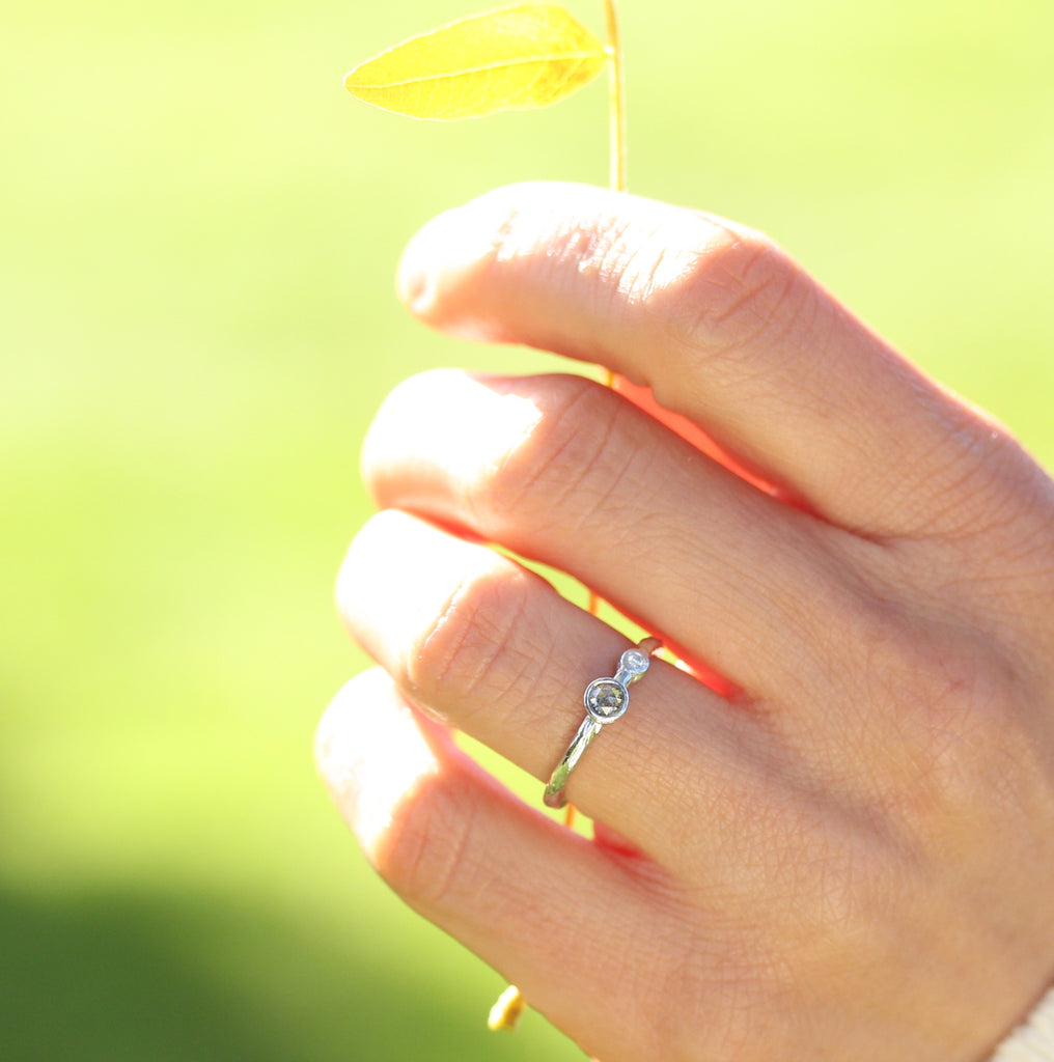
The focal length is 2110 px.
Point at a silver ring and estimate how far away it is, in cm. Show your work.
Location: (600, 713)
Opposite edges: (546, 804), (648, 638)
Size in the image = √((648 − 546)² + (804 − 638)²) = 195 px
Physical size ≈ 1.9 cm
Distance from the camera = focal length × physical size ÷ size in the image = 2110 × 1.9 ÷ 195 = 20.6 cm
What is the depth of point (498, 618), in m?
0.21
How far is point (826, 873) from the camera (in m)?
0.21
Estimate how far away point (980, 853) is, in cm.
21.6
